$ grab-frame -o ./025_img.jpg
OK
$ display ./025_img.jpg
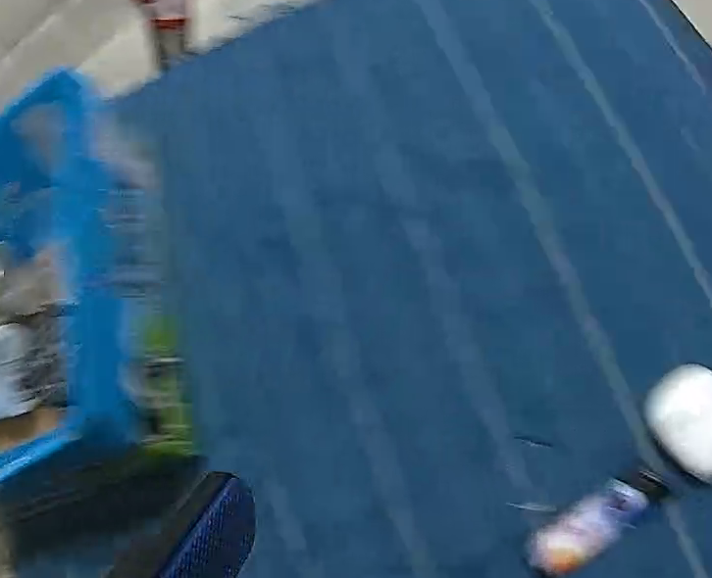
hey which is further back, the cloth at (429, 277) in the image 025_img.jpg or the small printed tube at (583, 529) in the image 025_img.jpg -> cloth
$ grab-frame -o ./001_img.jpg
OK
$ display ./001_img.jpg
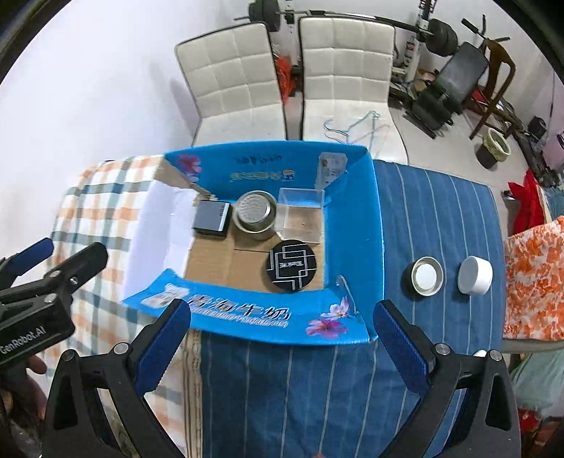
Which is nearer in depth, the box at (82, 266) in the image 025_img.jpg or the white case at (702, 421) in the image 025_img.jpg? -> white case
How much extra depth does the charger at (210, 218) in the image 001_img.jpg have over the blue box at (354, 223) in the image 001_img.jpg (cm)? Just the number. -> 6.8
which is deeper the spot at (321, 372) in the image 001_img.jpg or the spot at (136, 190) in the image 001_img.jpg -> spot at (136, 190) in the image 001_img.jpg
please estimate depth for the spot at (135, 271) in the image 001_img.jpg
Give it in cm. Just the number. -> 26.7
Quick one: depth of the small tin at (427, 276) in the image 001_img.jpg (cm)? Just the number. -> 28.3
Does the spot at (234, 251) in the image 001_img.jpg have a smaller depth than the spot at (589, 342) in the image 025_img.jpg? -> No.
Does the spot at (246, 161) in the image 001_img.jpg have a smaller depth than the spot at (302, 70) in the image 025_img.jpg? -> Yes.
